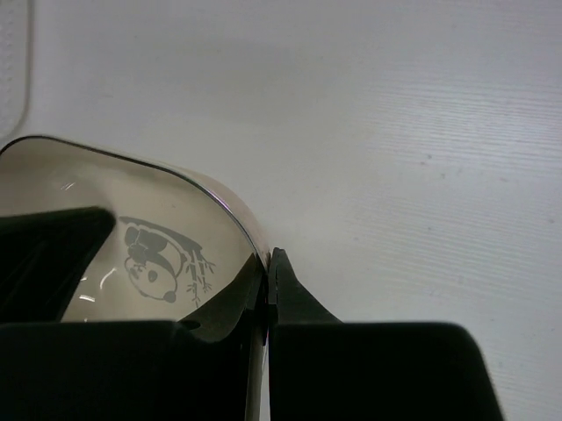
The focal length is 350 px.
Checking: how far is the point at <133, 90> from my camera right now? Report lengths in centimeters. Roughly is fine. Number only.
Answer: 35
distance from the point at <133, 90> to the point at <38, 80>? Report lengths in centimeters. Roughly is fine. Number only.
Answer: 12
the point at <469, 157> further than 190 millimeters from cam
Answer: Yes.
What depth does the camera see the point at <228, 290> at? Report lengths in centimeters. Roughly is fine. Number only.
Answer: 10
